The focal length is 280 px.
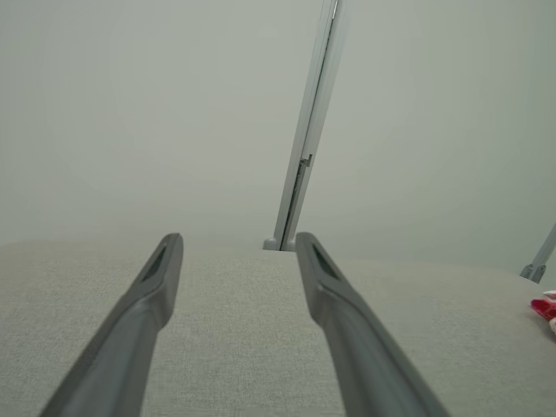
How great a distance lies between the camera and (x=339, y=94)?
760 mm

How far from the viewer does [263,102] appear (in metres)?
0.725

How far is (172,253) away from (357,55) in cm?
78.8

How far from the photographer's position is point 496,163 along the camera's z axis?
37.02 inches

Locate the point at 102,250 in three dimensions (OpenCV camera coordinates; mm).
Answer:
(-269, 64, 405)

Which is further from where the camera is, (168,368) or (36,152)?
(36,152)

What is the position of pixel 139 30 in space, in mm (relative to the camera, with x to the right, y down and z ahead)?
(-308, -397, 609)

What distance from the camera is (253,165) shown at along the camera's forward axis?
2.553 ft

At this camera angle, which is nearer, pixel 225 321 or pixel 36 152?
pixel 225 321

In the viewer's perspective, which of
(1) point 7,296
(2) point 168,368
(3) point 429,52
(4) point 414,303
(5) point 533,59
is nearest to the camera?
(2) point 168,368

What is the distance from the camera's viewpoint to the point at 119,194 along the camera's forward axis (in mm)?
724

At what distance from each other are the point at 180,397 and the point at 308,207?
2.237 ft

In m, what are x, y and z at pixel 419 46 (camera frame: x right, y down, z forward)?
(0.354, -0.408, 0.762)

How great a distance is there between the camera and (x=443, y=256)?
1.038 meters

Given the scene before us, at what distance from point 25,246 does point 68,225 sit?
0.380m

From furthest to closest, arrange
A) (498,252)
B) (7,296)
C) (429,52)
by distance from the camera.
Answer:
(498,252) > (429,52) > (7,296)

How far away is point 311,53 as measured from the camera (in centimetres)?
71.0

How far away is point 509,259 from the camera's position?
1115 mm

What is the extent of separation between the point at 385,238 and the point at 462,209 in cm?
26.7

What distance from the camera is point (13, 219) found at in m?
0.682

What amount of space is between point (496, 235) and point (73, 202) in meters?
1.357

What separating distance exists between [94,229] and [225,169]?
40.8 centimetres

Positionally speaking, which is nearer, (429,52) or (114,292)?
(114,292)
